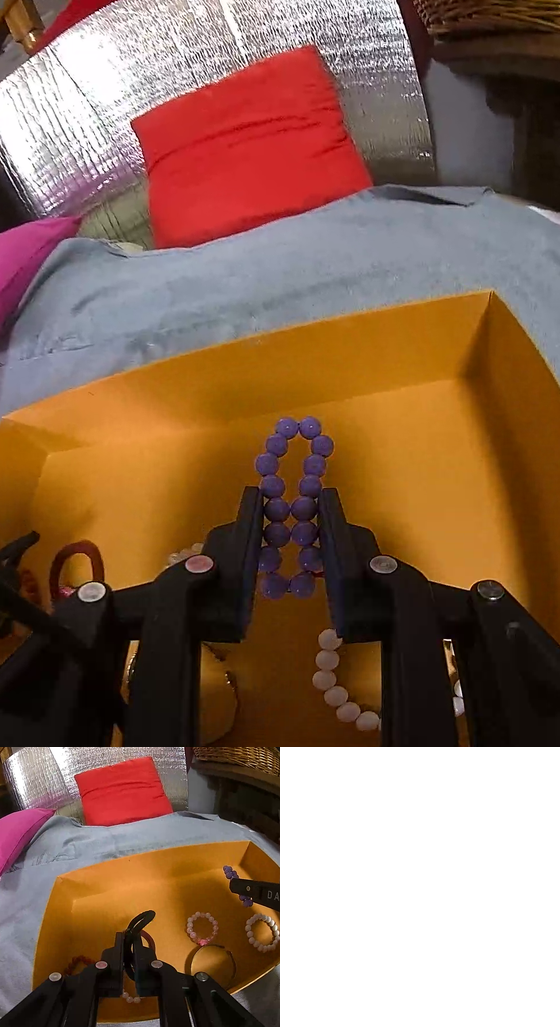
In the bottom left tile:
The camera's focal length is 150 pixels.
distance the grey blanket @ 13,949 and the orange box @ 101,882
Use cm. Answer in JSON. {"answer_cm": 21.6}
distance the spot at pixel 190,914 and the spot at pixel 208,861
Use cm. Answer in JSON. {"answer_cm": 10.8}
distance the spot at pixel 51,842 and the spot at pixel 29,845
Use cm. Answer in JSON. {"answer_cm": 8.4}
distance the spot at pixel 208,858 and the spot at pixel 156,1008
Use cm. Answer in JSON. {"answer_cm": 23.7}
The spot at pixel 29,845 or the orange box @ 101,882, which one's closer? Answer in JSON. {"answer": "orange box @ 101,882"}
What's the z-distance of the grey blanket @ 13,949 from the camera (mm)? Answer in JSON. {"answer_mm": 178}
